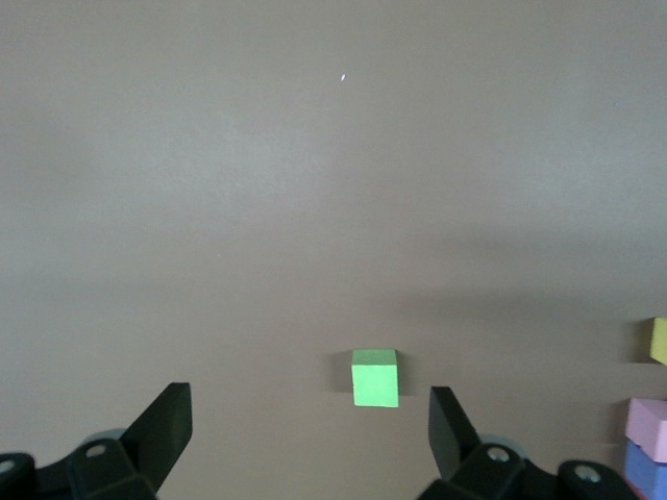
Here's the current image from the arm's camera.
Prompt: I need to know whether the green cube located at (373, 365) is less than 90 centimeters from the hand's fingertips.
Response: yes

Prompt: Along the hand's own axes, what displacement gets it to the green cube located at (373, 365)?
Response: 5.9 centimeters right / 11.8 centimeters down / 36.7 centimeters forward

